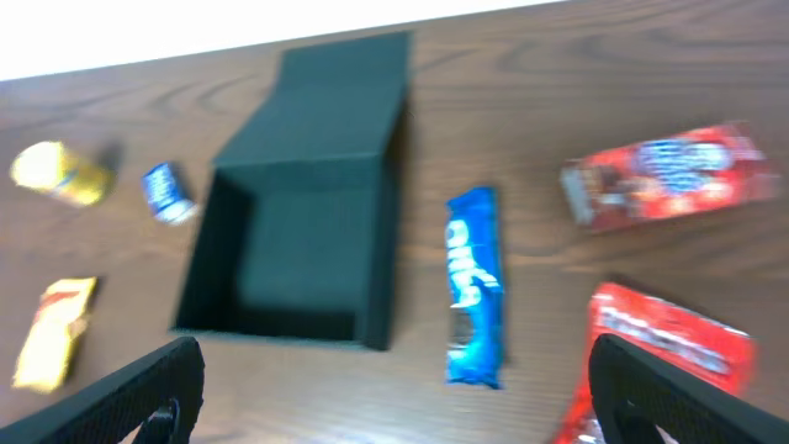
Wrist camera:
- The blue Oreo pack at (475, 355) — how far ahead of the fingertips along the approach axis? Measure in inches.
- Approximately 7.3 inches.
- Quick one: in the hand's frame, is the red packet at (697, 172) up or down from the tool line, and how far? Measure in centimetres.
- 3.1 centimetres down.
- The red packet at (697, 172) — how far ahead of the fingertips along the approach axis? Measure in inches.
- Approximately 10.0 inches.
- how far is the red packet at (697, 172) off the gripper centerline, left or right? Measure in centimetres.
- 25.9 centimetres right.
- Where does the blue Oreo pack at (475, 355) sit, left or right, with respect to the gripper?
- Right.
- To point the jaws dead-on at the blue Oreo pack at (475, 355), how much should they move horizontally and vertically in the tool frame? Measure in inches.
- 2.7 inches right and 6.7 inches down.
